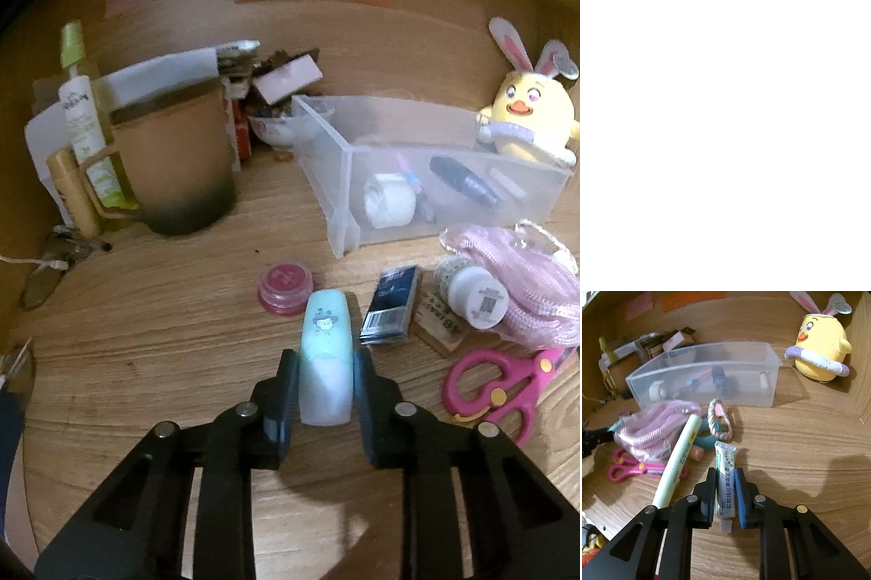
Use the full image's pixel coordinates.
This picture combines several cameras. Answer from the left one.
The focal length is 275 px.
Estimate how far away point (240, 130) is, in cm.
24.2
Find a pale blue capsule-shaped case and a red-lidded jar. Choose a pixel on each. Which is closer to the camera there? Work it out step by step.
Pale blue capsule-shaped case: at (325, 356), depth ~ 11.2 cm
Red-lidded jar: at (286, 285), depth ~ 15.2 cm
Comparison: 11.2 < 15.2
Answer: pale blue capsule-shaped case
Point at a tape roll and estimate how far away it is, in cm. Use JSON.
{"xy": [389, 201], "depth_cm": 16.3}
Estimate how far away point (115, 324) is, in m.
0.14
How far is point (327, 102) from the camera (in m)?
0.23
